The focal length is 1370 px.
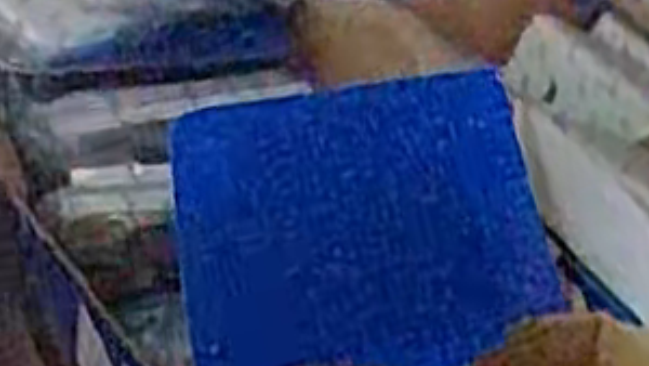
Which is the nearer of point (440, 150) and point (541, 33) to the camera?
point (440, 150)

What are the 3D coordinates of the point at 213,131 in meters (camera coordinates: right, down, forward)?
(-0.035, -0.016, 0.427)

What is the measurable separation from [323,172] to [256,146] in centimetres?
2.8

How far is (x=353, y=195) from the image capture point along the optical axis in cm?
46.3

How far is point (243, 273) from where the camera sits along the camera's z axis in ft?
1.564

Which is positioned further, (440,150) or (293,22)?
(293,22)

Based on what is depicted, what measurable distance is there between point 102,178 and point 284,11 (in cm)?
13.6

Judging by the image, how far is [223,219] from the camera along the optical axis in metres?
0.458

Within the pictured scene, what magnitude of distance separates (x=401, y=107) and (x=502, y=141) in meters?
0.043

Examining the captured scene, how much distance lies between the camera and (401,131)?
44.9cm

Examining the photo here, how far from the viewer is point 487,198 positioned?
0.479m

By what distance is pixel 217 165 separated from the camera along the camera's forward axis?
438 millimetres

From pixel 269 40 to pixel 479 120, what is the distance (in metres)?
0.169

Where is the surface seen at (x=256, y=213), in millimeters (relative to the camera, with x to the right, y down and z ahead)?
(-23, 10, 459)

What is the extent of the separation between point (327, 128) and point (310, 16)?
174 mm

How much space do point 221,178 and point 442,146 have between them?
2.96 inches

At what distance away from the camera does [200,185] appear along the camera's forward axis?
44.3 centimetres

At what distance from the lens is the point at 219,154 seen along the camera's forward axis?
1.424ft

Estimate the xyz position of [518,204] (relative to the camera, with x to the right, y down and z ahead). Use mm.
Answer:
(67, 7, 484)

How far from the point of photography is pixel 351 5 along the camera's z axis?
61.0cm
